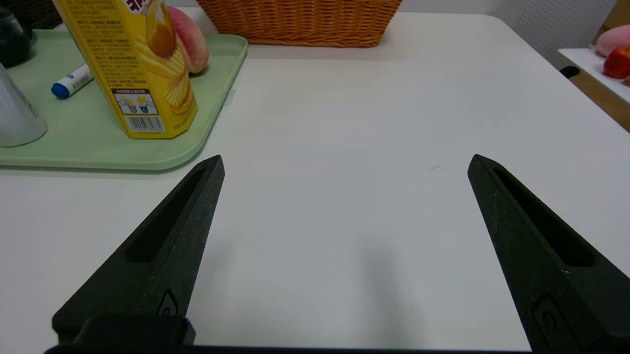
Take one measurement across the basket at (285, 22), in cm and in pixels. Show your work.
Physical span ~ 23.2 cm
Opposite edges: (213, 23), (388, 23)
Span in the image = 388 - 213 = 175 px
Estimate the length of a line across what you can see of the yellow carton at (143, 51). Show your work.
Physical span ~ 7.0 cm
Opposite edges: (95, 78), (175, 35)
Span in the image = sqrt((175 - 95)**2 + (78 - 35)**2) = 91 px
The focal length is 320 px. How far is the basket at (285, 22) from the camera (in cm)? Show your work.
Depth = focal length * physical span / span in the image = 320 * 23.2 / 175 = 42.4 cm
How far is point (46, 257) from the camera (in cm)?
20.0
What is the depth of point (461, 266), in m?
0.200
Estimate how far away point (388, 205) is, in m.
0.236
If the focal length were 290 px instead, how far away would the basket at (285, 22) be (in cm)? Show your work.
Depth = focal length * physical span / span in the image = 290 * 23.2 / 175 = 38.4 cm
